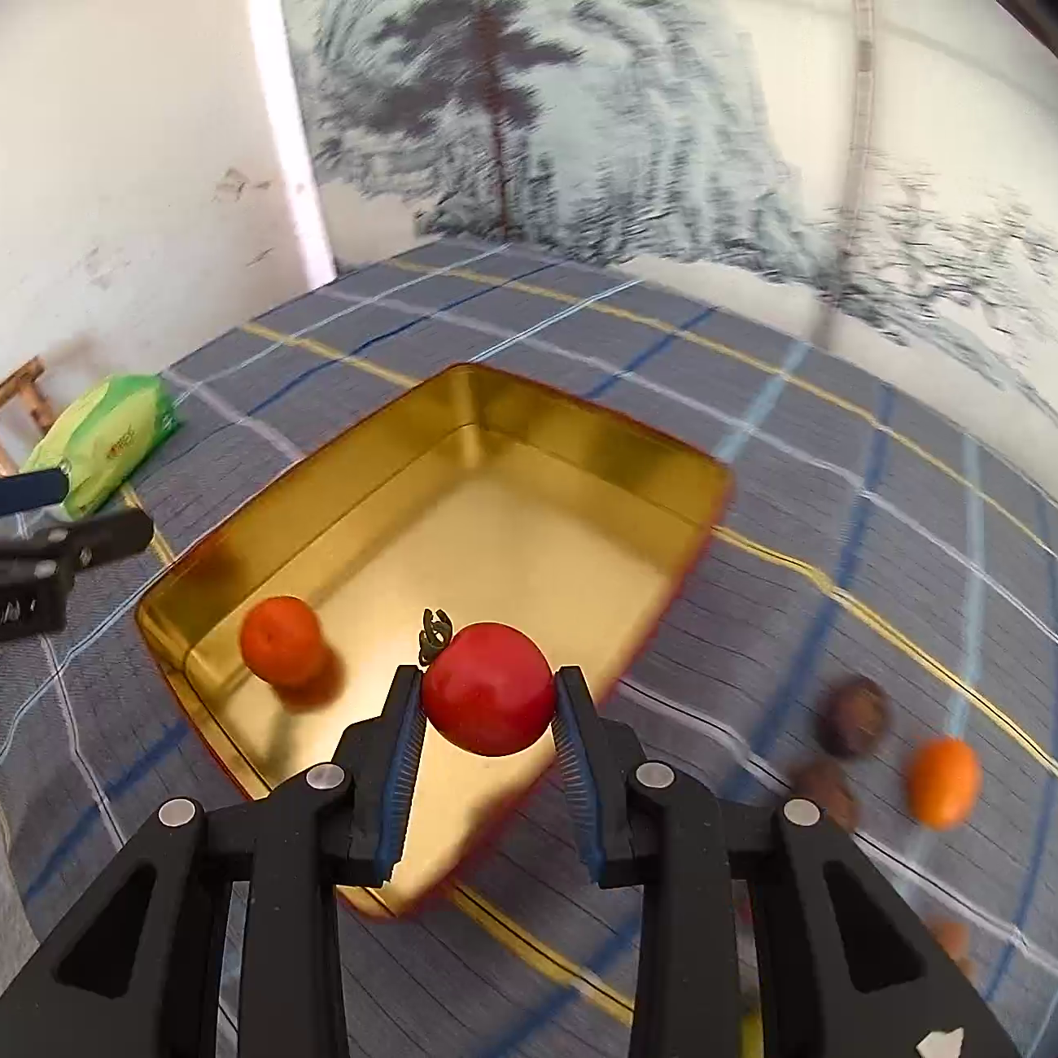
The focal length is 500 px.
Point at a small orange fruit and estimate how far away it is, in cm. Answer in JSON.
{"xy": [283, 648], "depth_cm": 19.2}
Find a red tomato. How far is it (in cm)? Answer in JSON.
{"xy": [487, 692], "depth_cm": 10.3}
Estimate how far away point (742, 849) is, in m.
0.061
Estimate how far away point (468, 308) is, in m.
0.459
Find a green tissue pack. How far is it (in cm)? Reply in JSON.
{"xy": [111, 427], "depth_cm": 30.0}
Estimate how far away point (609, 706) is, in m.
0.198
